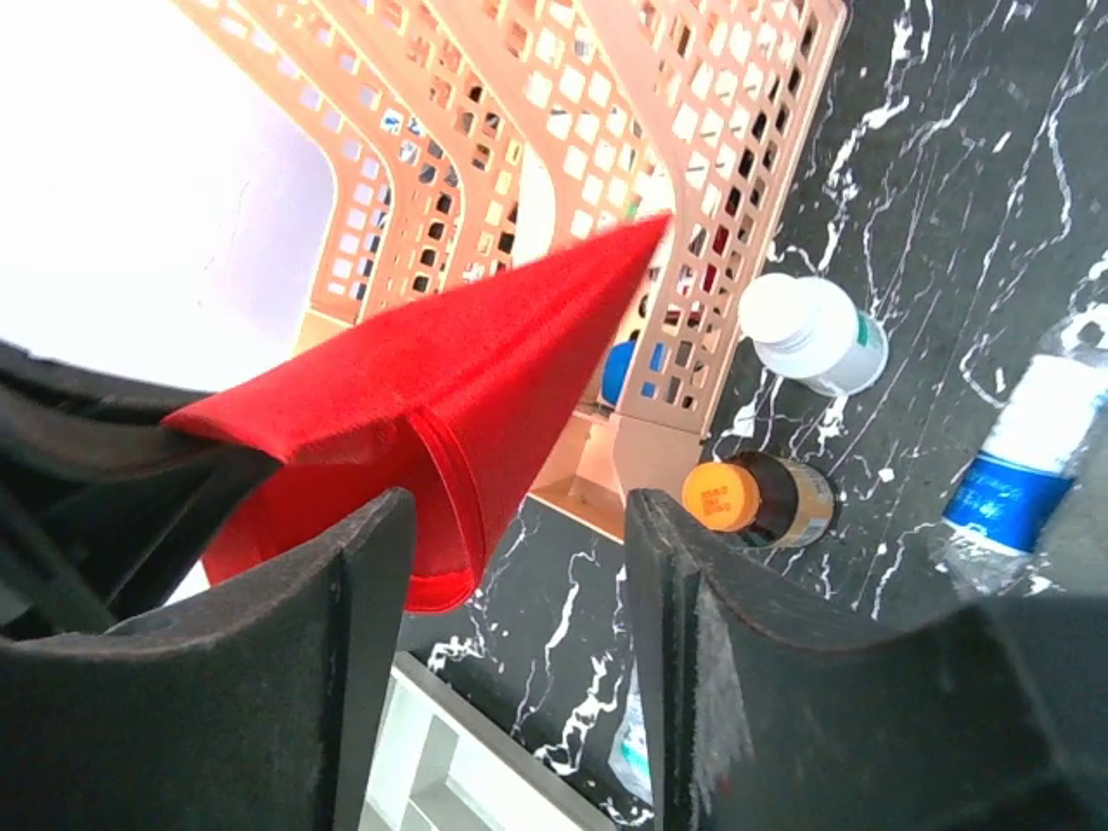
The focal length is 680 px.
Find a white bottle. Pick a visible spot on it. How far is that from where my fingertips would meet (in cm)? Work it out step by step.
Where the fingertips would meet: pixel (518, 498), depth ≈ 14.9 cm
White bottle: pixel (805, 328), depth ≈ 27.6 cm
Ahead = object depth - fingertip depth = 27.6 - 14.9 = 12.7 cm
Right of the fingertips ≈ 11.0 cm
Down from the fingertips ≈ -5.5 cm
Straight-line distance = √(ahead² + right² + down²) = √(12.7² + 11.0² + (-5.5)²) = 17.7 cm
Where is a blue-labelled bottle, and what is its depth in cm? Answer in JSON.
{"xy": [1022, 475], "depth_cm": 27.3}
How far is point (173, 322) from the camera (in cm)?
57.8
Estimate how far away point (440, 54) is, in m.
0.385
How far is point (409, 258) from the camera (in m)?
0.504
